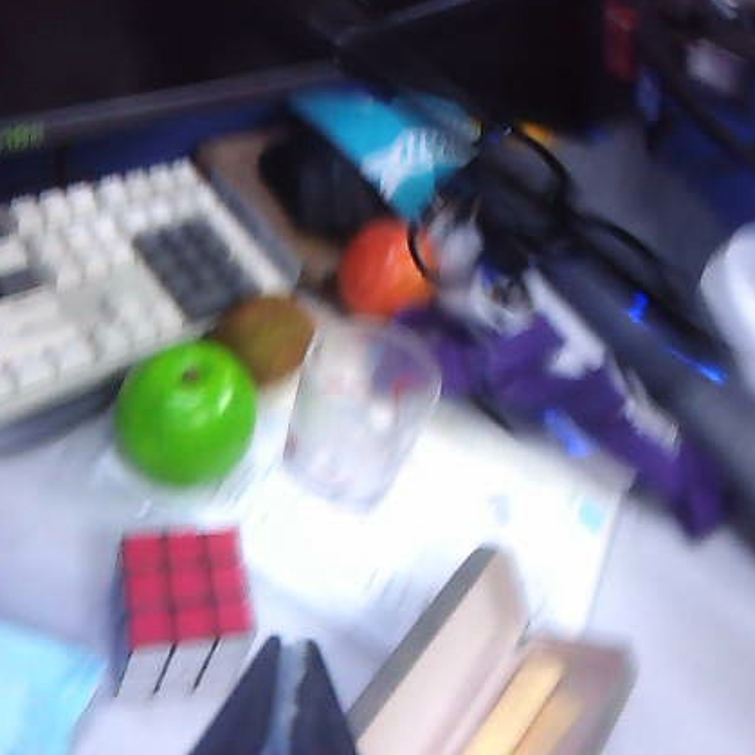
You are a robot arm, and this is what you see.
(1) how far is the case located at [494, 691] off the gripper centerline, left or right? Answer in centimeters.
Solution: Probably 7.2 cm to the right.
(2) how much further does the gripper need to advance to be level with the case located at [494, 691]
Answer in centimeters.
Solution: 21.8 cm or so.
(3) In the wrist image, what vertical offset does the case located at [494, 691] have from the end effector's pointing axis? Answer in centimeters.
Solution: That's 29.6 cm down, gripper frame.
